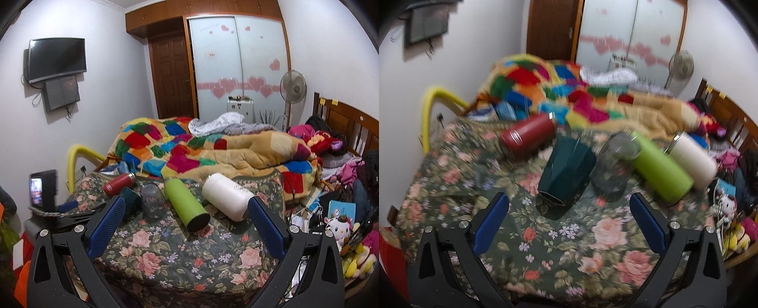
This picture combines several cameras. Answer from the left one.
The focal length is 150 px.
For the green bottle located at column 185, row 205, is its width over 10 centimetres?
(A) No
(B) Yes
(A)
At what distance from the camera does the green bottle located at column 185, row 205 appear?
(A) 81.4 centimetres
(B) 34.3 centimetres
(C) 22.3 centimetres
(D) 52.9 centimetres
(B)
